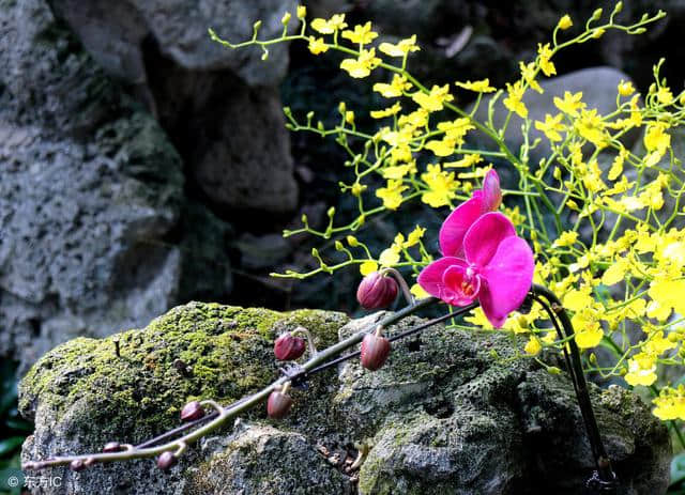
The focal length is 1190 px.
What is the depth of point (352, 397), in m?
1.091
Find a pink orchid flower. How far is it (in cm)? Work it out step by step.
Pixel: (481, 259)
Edge pixels: (486, 178), (495, 326)
Size in pixels = √((495 - 486)² + (326 - 178)²) = 148 px
Actual size ≈ 11.8 cm
Distance from the camera = focal length · actual size / size in pixels = 1190 · 11.8 / 148 = 94.9 cm
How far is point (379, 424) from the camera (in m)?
1.074
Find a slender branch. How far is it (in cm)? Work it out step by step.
Pixel: (222, 410)
Edge pixels: (23, 467), (437, 300)
Size in pixels = √((437 - 23)² + (467 - 300)²) = 446 px
Actual size ≈ 33.0 cm
Distance from the camera = focal length · actual size / size in pixels = 1190 · 33.0 / 446 = 88.0 cm
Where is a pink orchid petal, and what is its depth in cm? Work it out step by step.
Pixel: (506, 279)
Edge pixels: (492, 324), (520, 238)
Size in pixels = √((520 - 492)² + (324 - 238)²) = 90 px
Actual size ≈ 7.0 cm
Distance from the camera = focal length · actual size / size in pixels = 1190 · 7.0 / 90 = 92.6 cm
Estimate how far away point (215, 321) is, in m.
1.161
